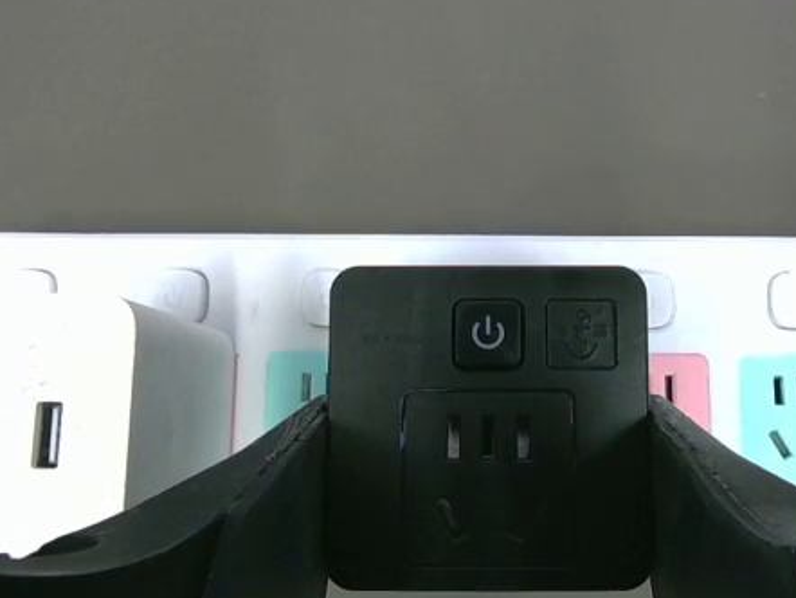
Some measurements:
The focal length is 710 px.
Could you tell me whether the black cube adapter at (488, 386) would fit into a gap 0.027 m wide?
no
